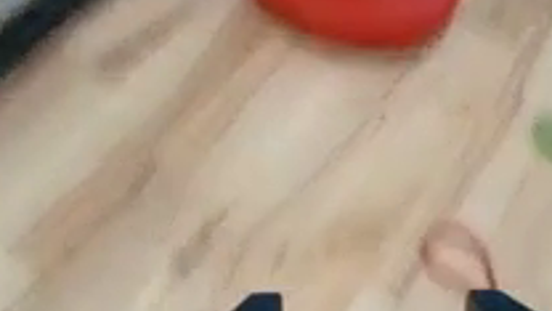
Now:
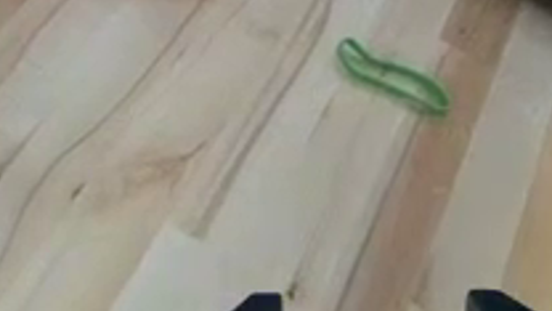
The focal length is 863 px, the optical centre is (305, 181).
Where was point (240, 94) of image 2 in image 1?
[436, 165]
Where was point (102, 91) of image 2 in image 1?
[305, 158]
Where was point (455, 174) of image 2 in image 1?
out of view
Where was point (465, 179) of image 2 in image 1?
out of view
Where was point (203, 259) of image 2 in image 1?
out of view
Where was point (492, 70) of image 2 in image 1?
out of view
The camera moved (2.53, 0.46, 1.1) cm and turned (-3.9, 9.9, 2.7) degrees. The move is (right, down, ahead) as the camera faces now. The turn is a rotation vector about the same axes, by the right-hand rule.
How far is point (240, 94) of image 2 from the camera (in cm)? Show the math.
Same point in image 1: (436, 165)
Lens distortion: small
Without the rotation = (436, 165) rotated by (3.9, -9.9, -2.7) degrees = (284, 104)
Disparity in x = 284 - 240 = 44 px
Pixels from centre = 284 - 305 = -21 px
Depth = (focal length × move right - pixels from centre × move ahead) / disparity = (863 × 2.53 - (-21) × 1.1) / 44 = (2183.39 - (-23.1)) / 44 = 2206.49 / 44 = 50.1 cm
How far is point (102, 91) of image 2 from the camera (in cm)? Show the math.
Same point in image 1: (305, 158)
Lens distortion: small
Without the rotation = (305, 158) rotated by (3.9, -9.9, -2.7) degrees = (152, 102)
Disparity in x = 152 - 102 = 50 px
Pixels from centre = 152 - 305 = -153 px
Depth = (focal length × move right - pixels from centre × move ahead) / disparity = (863 × 2.53 - (-153) × 1.1) / 50 = (2183.39 - (-168.3)) / 50 = 2351.69 / 50 = 47.0 cm
